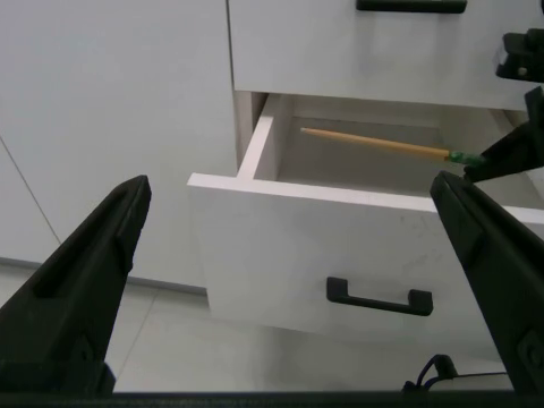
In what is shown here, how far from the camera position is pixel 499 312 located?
9.5 centimetres

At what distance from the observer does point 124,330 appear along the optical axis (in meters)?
0.761

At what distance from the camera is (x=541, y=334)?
0.078 metres

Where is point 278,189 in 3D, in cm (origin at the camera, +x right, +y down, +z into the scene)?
(0.5, -1.2, 32.1)

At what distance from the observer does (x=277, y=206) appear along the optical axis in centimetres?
32.5

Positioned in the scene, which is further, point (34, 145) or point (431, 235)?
point (34, 145)

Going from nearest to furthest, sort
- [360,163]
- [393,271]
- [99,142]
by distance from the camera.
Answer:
[393,271] < [99,142] < [360,163]

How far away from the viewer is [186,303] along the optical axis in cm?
79.0

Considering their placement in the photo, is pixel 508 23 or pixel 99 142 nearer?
pixel 508 23

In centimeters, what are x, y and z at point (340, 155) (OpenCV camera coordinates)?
(11.6, -8.1, 63.7)

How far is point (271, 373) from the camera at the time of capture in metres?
0.691

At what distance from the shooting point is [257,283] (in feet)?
1.320

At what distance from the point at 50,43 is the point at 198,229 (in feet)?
1.030

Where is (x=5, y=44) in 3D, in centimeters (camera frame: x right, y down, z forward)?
(-33.6, -20.1, 46.8)

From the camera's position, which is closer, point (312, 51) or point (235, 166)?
point (312, 51)

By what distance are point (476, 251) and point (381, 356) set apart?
2.233 ft

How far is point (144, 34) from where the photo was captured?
42.9 cm

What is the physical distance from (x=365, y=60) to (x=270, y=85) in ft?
0.364

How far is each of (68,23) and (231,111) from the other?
21.3 centimetres

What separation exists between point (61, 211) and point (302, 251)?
50.2cm

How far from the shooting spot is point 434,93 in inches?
16.67

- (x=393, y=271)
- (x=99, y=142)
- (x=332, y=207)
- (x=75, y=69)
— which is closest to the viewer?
(x=332, y=207)

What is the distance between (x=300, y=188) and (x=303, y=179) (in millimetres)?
274
